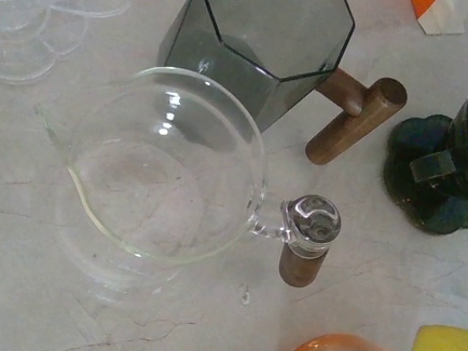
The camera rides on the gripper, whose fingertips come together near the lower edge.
Lining up with the brown wooden handle at x=385, y=98 — what's the left/right and up/down move for the gripper?
Answer:
Right: 9.7 centimetres and up: 1.9 centimetres
